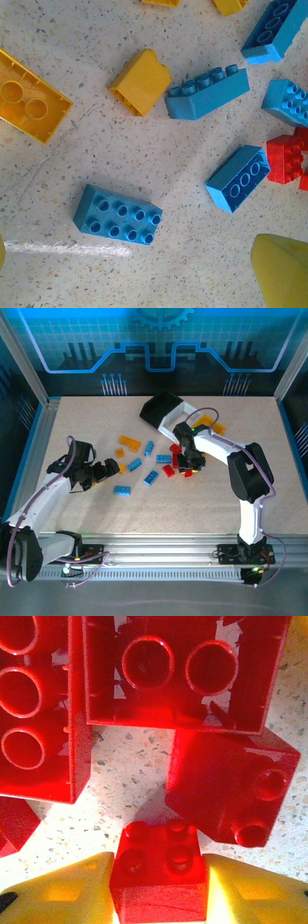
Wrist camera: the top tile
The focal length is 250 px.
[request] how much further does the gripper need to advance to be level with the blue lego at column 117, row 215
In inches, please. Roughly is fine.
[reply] 3
